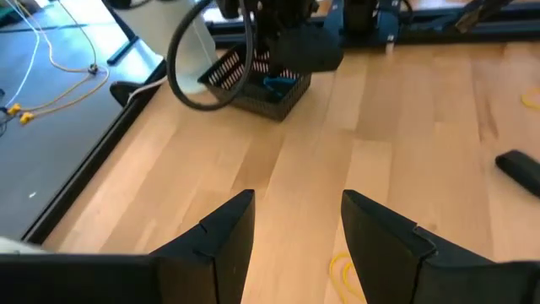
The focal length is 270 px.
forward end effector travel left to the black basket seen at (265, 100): 0.311 m
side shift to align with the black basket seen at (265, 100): left 0.022 m
